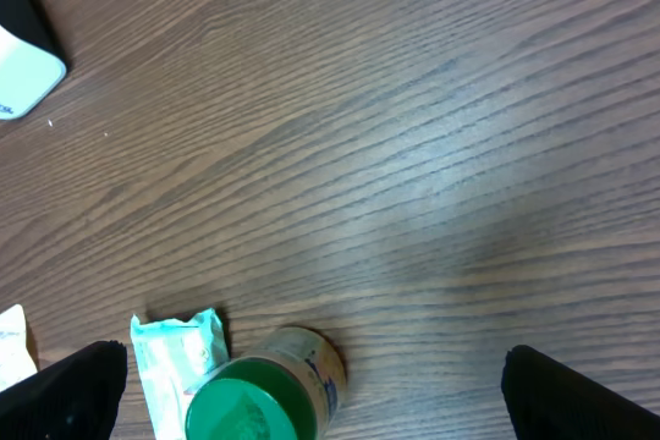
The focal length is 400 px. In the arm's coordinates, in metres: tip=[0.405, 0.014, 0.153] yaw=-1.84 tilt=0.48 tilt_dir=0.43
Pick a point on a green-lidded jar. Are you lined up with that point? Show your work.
Green-lidded jar: at (271, 399)
Spot straight below the gripper: (398, 259)
Error right in the picture: about -0.048 m
Error up in the picture: about -0.056 m
Picture right, in the arm's axes = (cos(yaw), sin(yaw)) = (cos(-1.84), sin(-1.84)) = (-0.266, -0.964)
Picture up, in the arm's axes = (-sin(yaw), cos(yaw)) = (0.964, -0.266)
Move = error right * picture right + error up * picture up = -0.048 * (-0.266, -0.964) + (-0.056) * (0.964, -0.266) = (-0.041, 0.061) m
New position = tip + move = (0.405, 0.014) + (-0.041, 0.061) = (0.364, 0.075) m
Distance to move = sqrt((-0.041)^2 + 0.061^2) = 0.073 m
Lined up (within 0.02 m)? 0.073 >= 0.02, so no
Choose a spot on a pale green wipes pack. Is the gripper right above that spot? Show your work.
Pale green wipes pack: at (179, 347)
Spot straight below the gripper: (398, 259)
Error right in the picture: about -0.145 m
Error up in the picture: about -0.066 m
Picture right, in the arm's axes = (cos(yaw), sin(yaw)) = (cos(-1.84), sin(-1.84)) = (-0.266, -0.964)
Picture up, in the arm's axes = (-sin(yaw), cos(yaw)) = (0.964, -0.266)
Move = error right * picture right + error up * picture up = -0.145 * (-0.266, -0.964) + (-0.066) * (0.964, -0.266) = (-0.025, 0.157) m
New position = tip + move = (0.405, 0.014) + (-0.025, 0.157) = (0.380, 0.171) m
Distance to move = sqrt((-0.025)^2 + 0.157^2) = 0.159 m
Lined up (within 0.02 m)? 0.159 >= 0.02, so no
